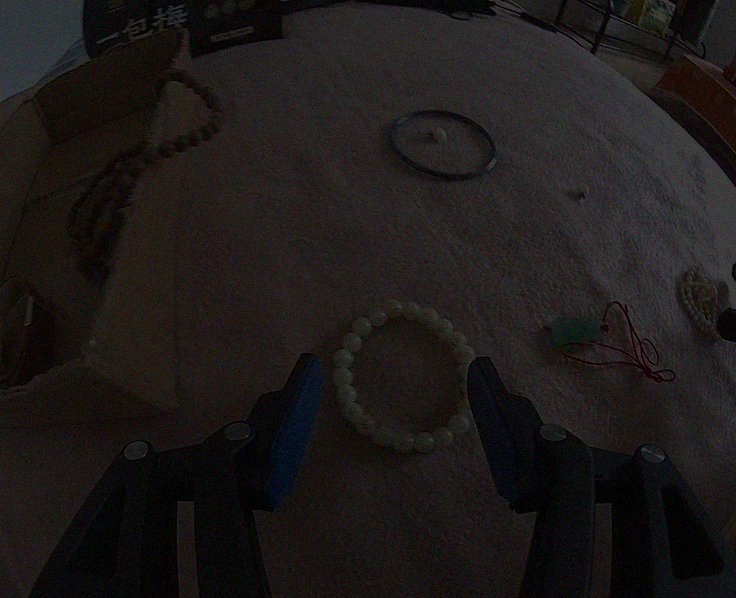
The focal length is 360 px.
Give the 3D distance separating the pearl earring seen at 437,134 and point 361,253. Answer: About 10.5 cm
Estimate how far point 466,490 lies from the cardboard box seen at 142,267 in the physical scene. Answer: About 14.3 cm
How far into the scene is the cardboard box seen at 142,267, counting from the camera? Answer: About 10.7 cm
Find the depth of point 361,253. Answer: About 16.8 cm
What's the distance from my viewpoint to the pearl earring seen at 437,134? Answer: About 21.0 cm
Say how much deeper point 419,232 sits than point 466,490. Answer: About 5.6 cm
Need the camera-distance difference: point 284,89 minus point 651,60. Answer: About -120.0 cm
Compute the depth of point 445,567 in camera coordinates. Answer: About 10.4 cm
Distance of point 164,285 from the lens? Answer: About 13.5 cm
